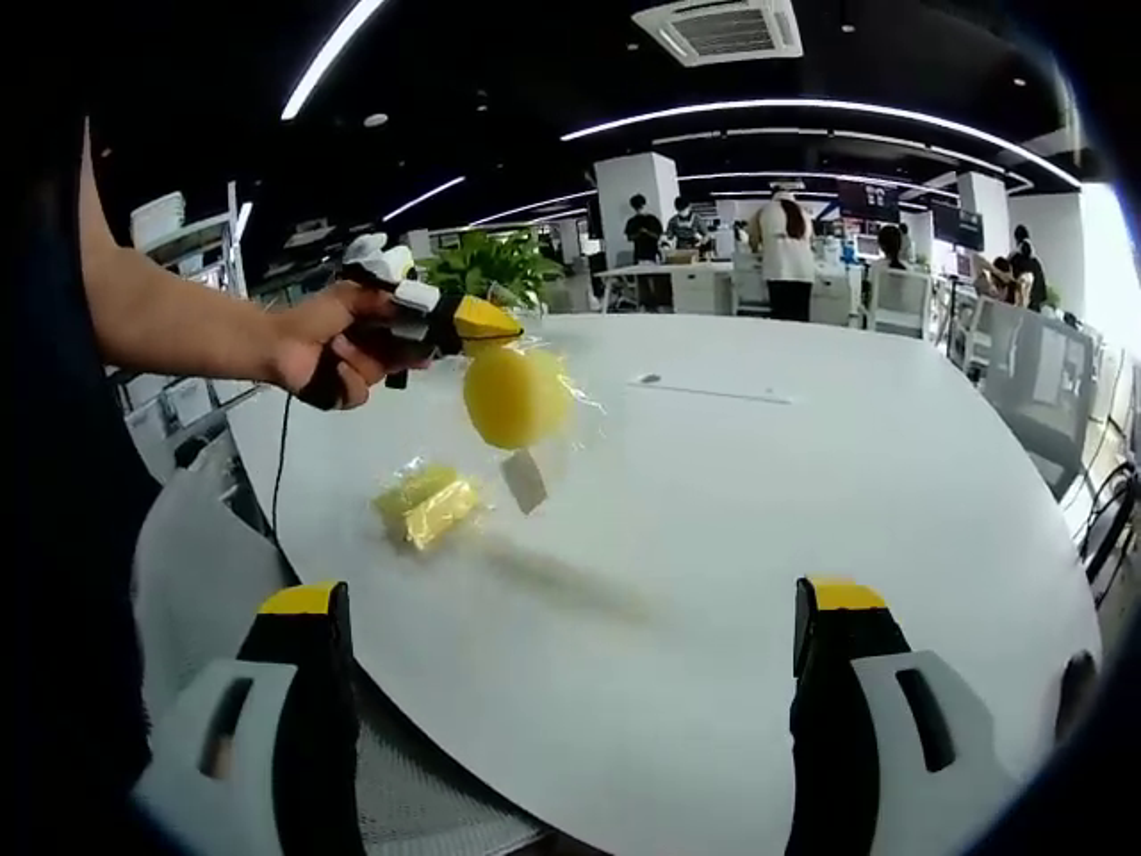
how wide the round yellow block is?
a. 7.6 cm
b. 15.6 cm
a.
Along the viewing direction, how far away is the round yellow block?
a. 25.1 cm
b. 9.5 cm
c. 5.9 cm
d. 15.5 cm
a.
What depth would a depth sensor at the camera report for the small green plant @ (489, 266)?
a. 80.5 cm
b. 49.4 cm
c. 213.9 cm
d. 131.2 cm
a.
